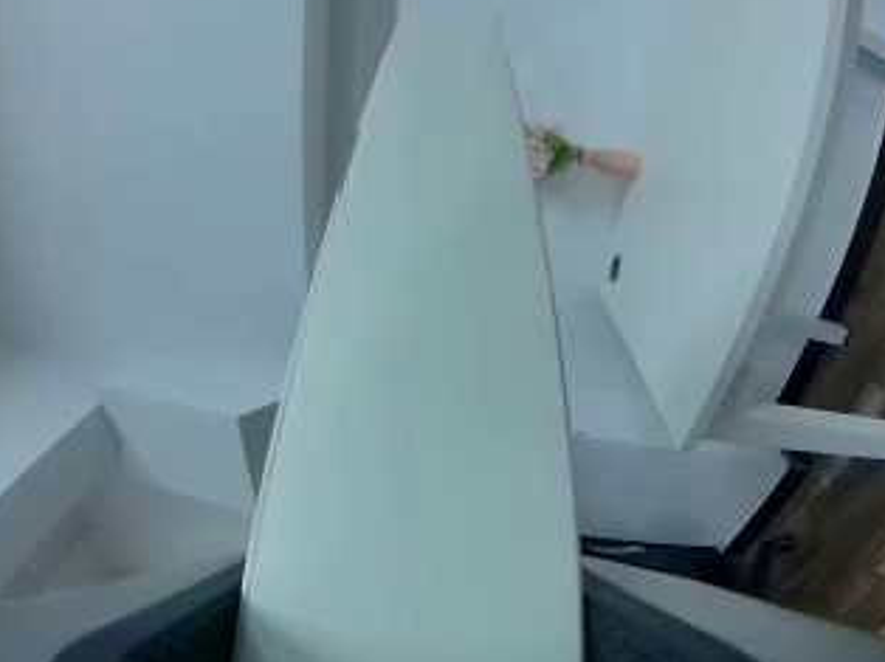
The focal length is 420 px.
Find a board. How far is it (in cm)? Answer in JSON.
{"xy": [415, 404], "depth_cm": 10.8}
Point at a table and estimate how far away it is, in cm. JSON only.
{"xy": [759, 150], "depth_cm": 40.6}
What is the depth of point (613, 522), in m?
1.235
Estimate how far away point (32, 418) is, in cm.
108.3
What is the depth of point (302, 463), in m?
0.102
